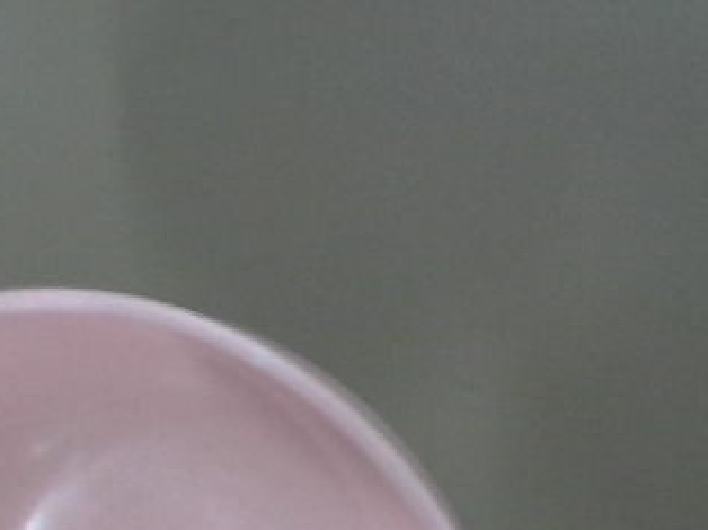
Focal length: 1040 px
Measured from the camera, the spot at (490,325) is 0.32 m away.
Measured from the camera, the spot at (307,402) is 0.20 m away.
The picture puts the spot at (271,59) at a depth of 0.34 m.
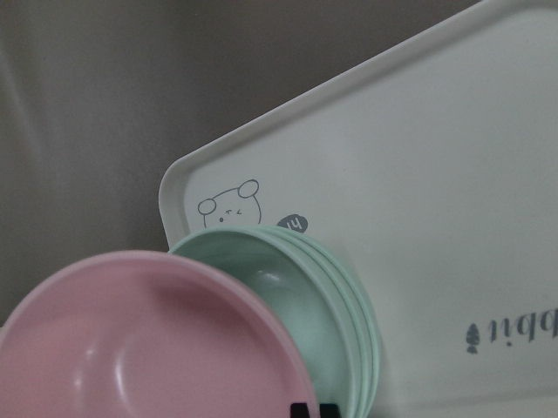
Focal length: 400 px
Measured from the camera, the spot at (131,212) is 0.36 m away.
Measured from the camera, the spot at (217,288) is 0.19 m away.
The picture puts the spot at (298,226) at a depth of 0.28 m.
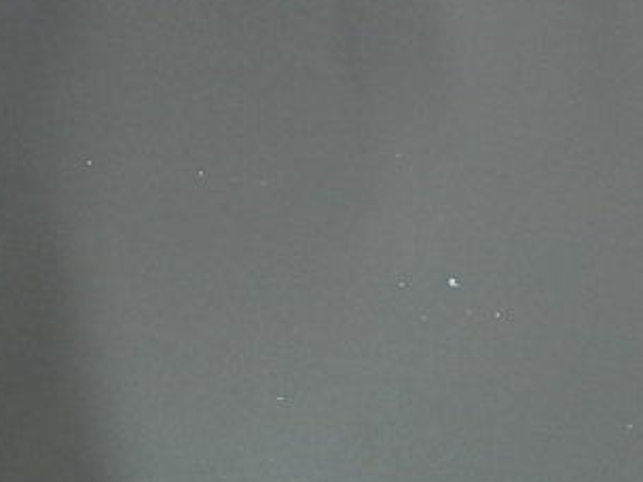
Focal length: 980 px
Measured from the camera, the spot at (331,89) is 0.35 m away.
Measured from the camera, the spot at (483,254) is 0.35 m away.
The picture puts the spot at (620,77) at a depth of 0.36 m.
